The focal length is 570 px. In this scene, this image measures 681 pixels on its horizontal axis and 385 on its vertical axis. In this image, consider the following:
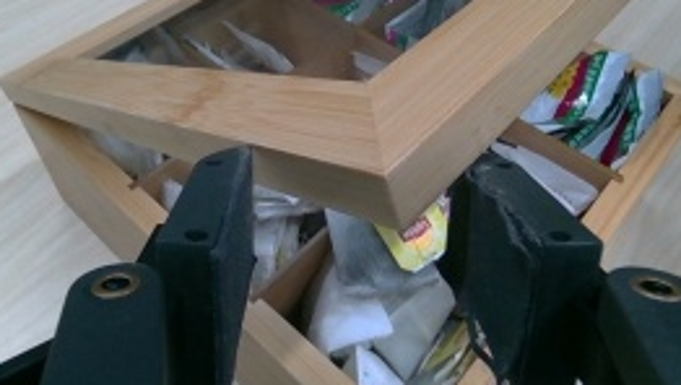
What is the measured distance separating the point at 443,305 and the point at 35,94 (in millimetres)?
187

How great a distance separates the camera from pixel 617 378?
0.067 m

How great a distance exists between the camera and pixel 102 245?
0.950ft

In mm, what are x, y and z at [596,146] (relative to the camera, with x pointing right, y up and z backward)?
(114, 21, -259)

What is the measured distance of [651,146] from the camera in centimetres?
24.8

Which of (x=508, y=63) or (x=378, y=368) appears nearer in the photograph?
(x=508, y=63)

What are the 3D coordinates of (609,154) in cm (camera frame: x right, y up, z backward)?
(12.0, 1.7, -25.9)

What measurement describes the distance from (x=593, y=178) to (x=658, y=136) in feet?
0.128

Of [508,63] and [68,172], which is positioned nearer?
[508,63]

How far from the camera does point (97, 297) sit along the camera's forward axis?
0.066 m

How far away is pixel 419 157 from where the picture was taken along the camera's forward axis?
8.3 cm

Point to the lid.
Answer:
[328, 120]

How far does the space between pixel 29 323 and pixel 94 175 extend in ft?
0.307

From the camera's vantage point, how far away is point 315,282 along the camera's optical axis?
220 mm

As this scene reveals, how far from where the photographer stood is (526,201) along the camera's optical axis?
8.0 cm

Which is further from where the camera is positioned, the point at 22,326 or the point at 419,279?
the point at 22,326

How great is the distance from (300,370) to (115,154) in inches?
4.84

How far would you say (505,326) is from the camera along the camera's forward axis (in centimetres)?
7.9
